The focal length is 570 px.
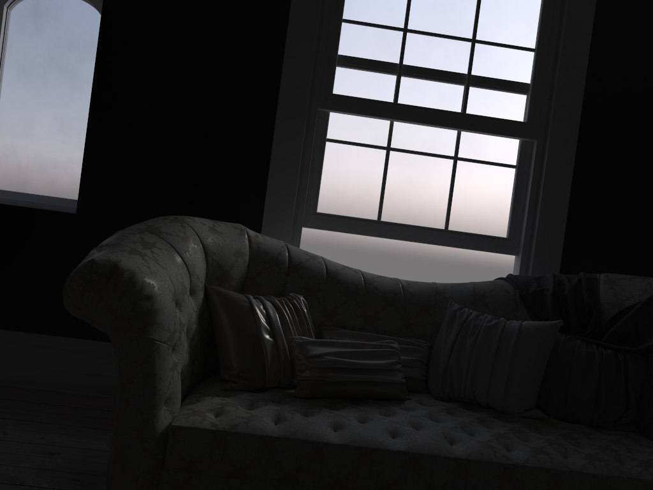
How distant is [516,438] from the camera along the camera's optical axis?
6.97 feet

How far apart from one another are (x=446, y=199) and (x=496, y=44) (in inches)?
39.0

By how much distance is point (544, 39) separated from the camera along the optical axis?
3.47 m

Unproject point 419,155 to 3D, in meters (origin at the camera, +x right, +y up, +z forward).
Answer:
(0.58, 0.62, 3.52)

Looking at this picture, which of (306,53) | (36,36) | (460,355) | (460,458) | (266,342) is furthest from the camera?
(36,36)

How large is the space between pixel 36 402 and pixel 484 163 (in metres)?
3.00

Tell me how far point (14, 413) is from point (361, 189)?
2286mm

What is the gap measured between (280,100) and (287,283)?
1200 millimetres

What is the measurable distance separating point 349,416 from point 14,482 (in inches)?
52.8

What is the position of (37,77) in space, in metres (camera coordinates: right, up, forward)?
(-1.91, 1.18, 3.74)

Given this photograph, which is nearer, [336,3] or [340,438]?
[340,438]

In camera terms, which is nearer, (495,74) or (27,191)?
(495,74)

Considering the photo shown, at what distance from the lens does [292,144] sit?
3368 millimetres

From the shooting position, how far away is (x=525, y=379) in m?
2.47

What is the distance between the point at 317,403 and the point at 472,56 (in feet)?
7.79

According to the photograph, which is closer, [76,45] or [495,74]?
[495,74]

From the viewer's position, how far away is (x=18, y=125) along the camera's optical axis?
3.74 meters

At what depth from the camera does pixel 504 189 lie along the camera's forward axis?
11.7ft

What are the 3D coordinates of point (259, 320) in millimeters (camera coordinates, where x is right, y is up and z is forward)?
(-287, -274, 2415)

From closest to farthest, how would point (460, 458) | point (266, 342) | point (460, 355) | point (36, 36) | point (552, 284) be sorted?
point (460, 458)
point (266, 342)
point (460, 355)
point (552, 284)
point (36, 36)

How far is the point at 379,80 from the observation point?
3.45 meters

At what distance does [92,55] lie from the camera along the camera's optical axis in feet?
12.3

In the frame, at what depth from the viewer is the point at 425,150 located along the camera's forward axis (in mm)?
3524
